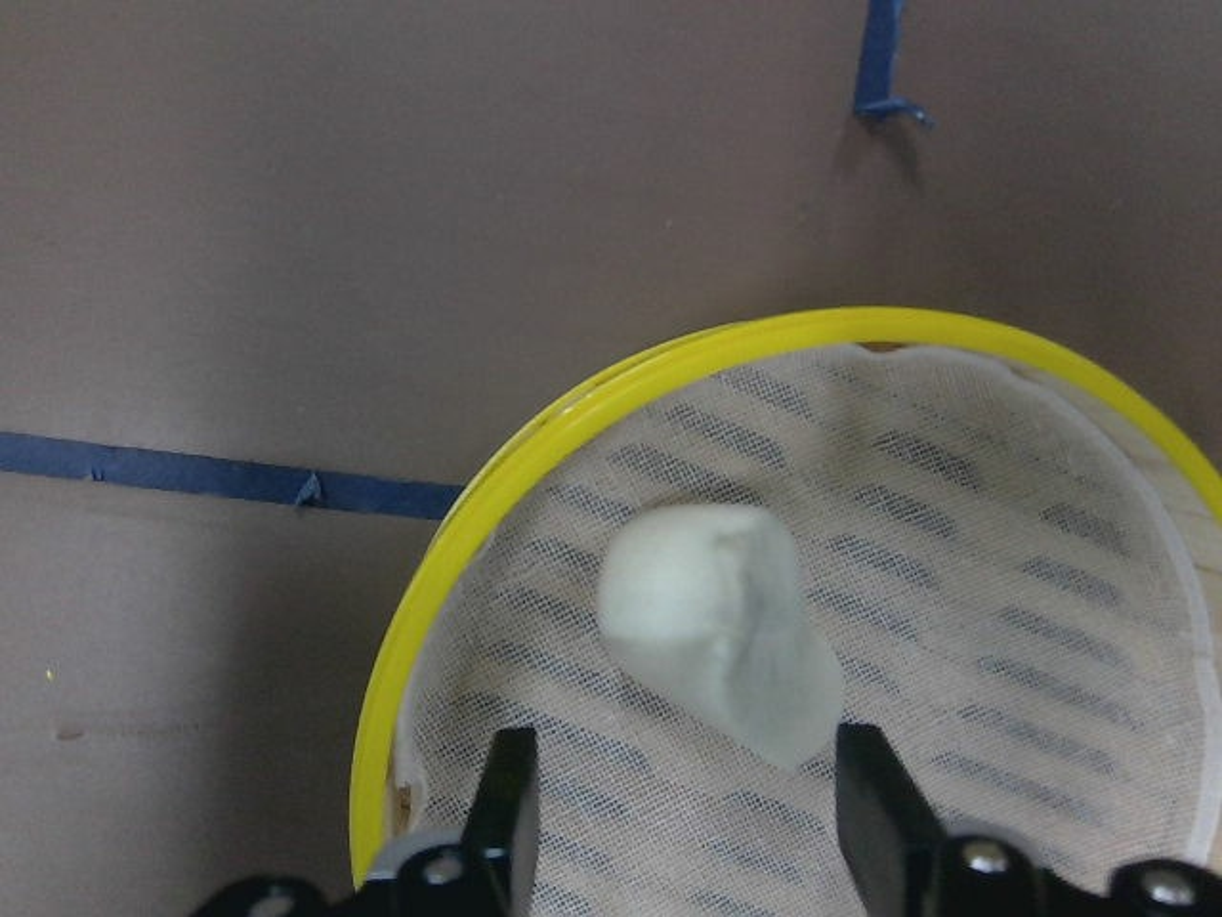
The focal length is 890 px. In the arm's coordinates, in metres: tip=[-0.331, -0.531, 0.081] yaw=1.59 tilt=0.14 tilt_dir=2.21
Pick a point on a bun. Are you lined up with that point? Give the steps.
Bun: pixel (718, 631)
Going straight down, the gripper lands at: (641, 688)
Offset right in the image ≈ 0.017 m
Offset up in the image ≈ 0.015 m
Image right, in the arm's axes = (cos(yaw), sin(yaw)) = (cos(1.59), sin(1.59)) = (-0.019, 1.000)
Image up, in the arm's axes = (-sin(yaw), cos(yaw)) = (-1.000, -0.019)
Move = offset right · image right + offset up · image up = 0.017 · (-0.019, 1.000) + 0.015 · (-1.000, -0.019) = (-0.015, 0.017) m
Goal = tip + move = (-0.331, -0.531) + (-0.015, 0.017) = (-0.346, -0.514) m
Distance to move = √((-0.015)² + 0.017²) = 0.023 m
Lined up (within 0.02 m)? 0.023 ≥ 0.02, so no
